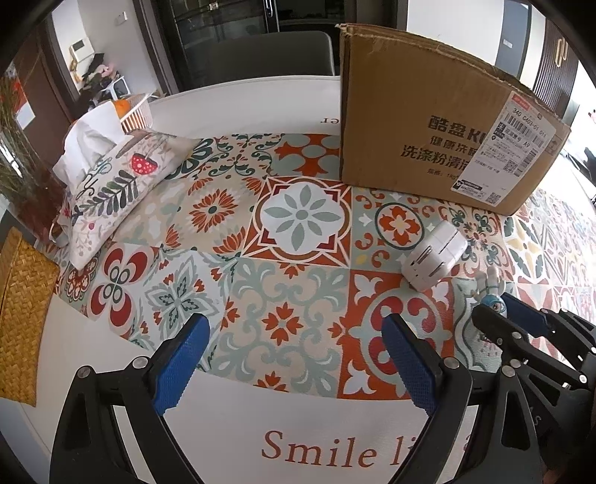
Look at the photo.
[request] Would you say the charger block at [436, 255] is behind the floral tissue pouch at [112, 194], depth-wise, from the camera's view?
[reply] no
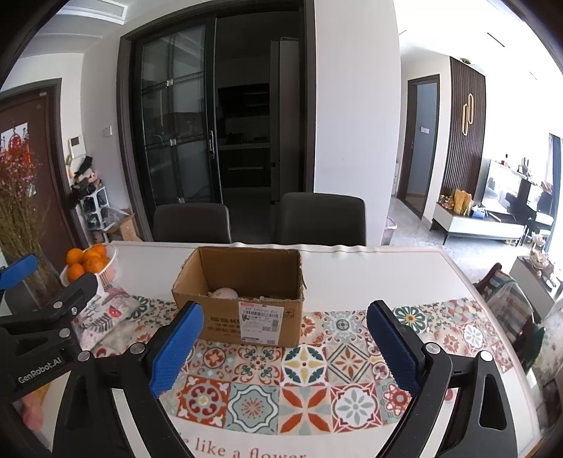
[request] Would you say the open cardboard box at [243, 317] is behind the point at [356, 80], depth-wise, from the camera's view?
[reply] no
